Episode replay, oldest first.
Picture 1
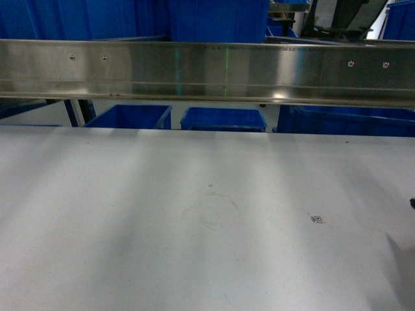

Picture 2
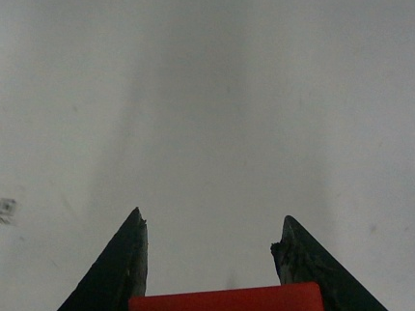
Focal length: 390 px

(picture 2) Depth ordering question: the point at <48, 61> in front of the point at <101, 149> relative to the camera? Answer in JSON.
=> {"result": false}
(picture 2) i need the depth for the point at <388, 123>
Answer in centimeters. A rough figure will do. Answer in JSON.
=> {"result_cm": 20}
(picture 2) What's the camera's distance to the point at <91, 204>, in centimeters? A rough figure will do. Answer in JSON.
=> {"result_cm": 19}
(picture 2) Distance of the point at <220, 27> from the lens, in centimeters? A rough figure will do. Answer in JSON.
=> {"result_cm": 24}
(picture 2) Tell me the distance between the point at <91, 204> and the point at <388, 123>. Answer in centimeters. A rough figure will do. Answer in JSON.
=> {"result_cm": 15}
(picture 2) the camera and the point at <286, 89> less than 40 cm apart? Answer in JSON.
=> {"result": true}
